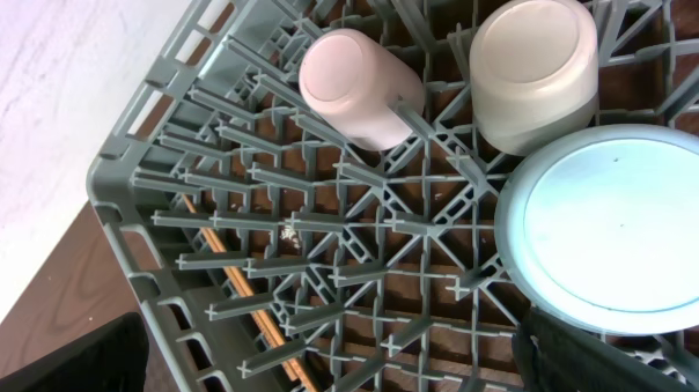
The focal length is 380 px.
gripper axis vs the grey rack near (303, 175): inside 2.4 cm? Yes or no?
No.

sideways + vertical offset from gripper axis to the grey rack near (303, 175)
2.3 cm to the left, then 5.1 cm down.

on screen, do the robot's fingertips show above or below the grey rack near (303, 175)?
Below.

